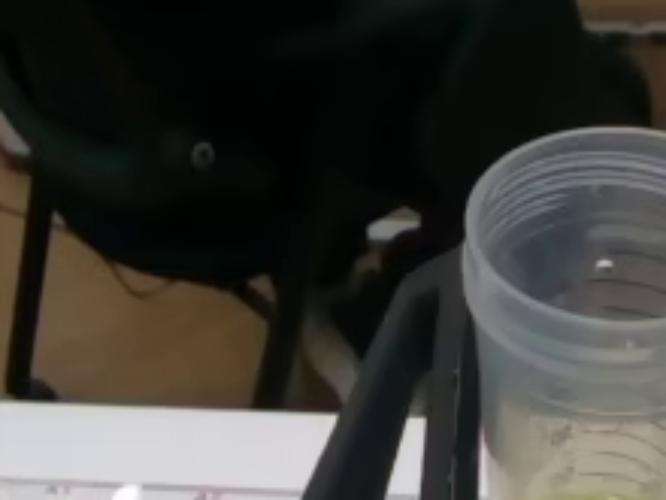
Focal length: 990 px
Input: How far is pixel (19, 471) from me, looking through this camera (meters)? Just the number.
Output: 0.35
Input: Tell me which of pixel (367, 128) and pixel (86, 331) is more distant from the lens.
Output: pixel (86, 331)
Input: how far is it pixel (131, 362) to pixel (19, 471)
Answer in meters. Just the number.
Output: 1.26
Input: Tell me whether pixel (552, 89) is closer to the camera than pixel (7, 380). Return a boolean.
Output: true
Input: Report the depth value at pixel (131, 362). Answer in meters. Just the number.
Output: 1.59
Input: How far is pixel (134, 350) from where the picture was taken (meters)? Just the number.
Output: 1.61
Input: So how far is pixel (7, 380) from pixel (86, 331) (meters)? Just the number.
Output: 0.23
